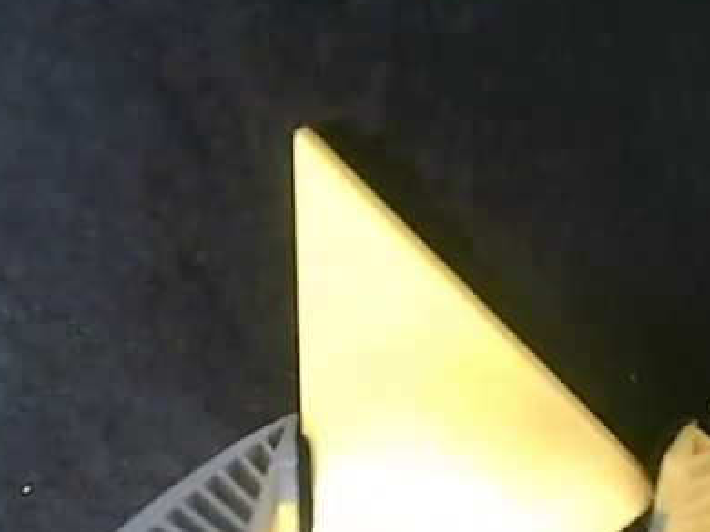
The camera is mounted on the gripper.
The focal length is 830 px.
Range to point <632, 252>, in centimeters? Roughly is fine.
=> Approx. 9 centimeters
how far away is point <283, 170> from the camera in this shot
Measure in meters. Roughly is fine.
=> Approx. 0.09 meters
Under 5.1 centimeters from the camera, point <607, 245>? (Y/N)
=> N
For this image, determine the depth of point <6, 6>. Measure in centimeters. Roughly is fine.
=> Approx. 9 centimeters
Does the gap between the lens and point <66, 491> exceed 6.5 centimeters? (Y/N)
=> Y
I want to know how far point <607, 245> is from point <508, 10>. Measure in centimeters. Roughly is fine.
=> Approx. 3 centimeters
